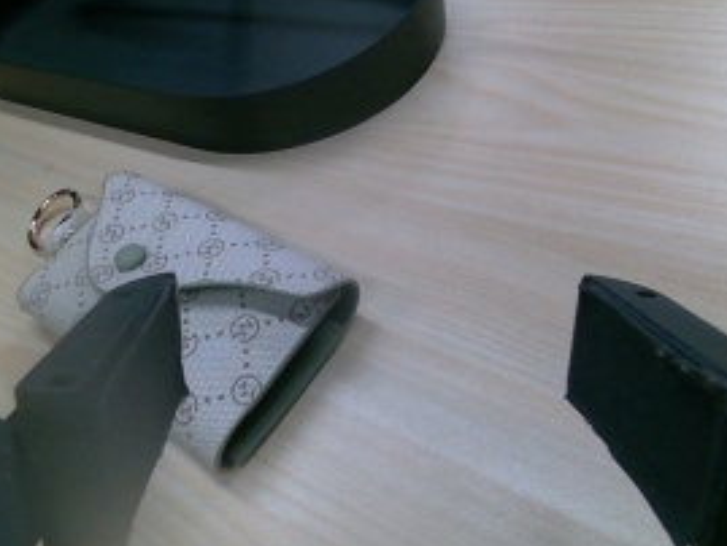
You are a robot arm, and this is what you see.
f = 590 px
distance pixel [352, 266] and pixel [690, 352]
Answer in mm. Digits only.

131

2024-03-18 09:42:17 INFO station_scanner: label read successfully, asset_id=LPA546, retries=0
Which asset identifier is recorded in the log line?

LPA546

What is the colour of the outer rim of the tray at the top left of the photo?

The outer rim of the tray is black.

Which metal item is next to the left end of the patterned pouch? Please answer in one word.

Ring

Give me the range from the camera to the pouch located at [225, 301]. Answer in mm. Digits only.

169

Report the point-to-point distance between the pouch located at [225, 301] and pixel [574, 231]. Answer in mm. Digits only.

111

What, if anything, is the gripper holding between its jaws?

The gripper is not holding anything between its jaws.

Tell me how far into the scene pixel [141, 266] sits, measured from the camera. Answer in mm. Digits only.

177

